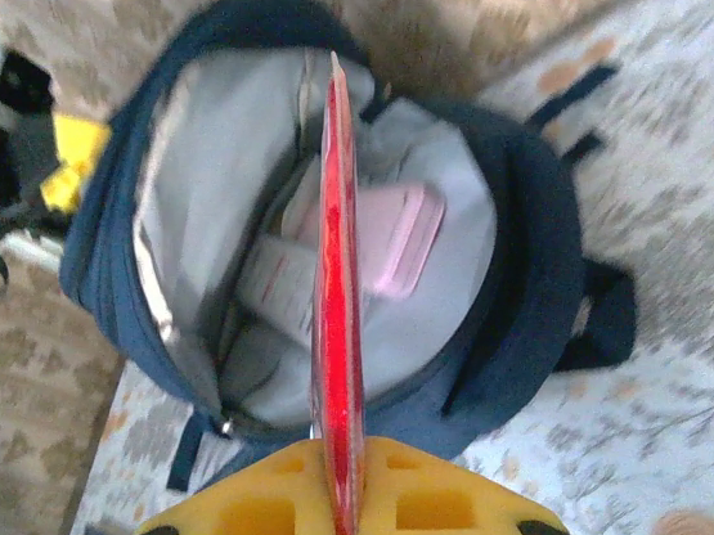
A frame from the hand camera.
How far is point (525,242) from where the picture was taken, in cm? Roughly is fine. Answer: 32 centimetres
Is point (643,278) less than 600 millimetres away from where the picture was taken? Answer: yep
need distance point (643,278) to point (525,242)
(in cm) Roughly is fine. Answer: 9 centimetres
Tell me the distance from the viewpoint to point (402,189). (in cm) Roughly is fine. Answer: 39 centimetres
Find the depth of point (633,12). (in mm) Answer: 470 millimetres
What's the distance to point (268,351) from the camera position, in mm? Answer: 417 millimetres
